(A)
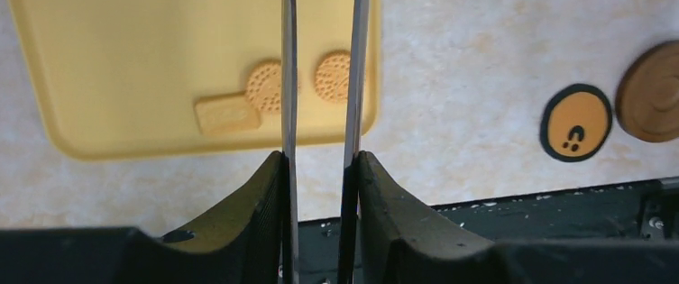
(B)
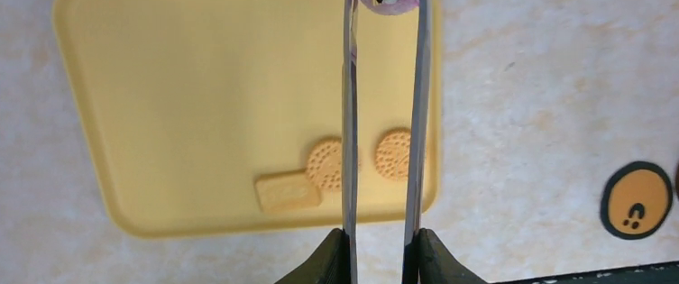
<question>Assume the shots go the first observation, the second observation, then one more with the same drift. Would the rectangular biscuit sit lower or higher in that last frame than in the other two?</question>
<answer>lower</answer>
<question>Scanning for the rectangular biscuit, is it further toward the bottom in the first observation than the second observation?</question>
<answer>no</answer>
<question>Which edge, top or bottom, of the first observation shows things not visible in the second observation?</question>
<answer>bottom</answer>
